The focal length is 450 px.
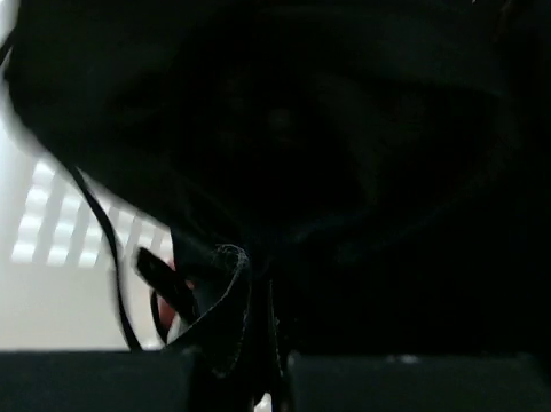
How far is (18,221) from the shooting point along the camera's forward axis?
28.6cm

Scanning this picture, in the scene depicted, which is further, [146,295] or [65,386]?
[146,295]

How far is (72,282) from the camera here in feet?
0.866

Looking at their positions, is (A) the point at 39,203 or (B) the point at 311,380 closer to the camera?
(B) the point at 311,380

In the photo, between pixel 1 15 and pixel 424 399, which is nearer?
pixel 424 399

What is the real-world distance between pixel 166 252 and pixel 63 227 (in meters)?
0.076

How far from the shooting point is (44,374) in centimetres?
3.3

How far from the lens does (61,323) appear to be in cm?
26.1

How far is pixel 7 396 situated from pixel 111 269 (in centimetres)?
23.9

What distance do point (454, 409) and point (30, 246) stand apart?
299 millimetres

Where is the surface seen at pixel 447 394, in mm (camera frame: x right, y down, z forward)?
(13, 14, 33)

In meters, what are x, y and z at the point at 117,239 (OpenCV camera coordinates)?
(-0.092, 0.020, 0.257)

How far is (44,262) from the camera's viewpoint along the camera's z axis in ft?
0.896

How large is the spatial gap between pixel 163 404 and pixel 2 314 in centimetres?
29.9

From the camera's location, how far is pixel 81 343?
0.835 ft

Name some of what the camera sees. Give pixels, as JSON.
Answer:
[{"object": "black bra", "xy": [248, 104]}]

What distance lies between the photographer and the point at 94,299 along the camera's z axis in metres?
0.257

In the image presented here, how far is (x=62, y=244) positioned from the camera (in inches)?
10.68
